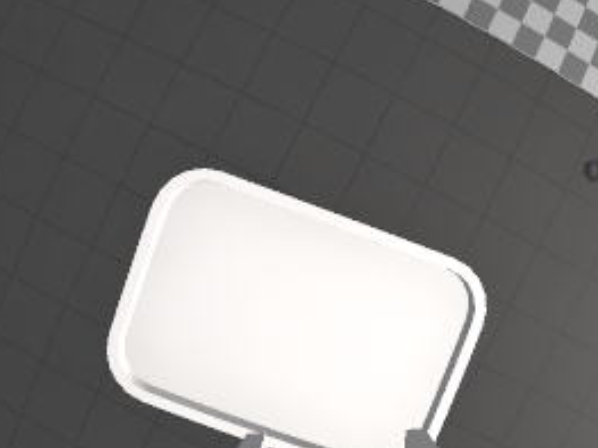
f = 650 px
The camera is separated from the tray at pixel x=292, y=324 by 36.7 centimeters.
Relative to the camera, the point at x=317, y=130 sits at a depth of 36.7 centimeters.
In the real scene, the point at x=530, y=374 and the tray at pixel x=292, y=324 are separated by 15.0 centimeters, point to point.
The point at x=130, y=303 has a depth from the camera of 35.2 centimeters.
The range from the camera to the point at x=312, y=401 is 36.8 centimeters.
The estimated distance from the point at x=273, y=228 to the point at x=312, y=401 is 10.3 centimeters.
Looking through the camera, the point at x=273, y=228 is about 36.5 centimeters away.
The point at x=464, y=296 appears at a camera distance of 36.8 centimeters.
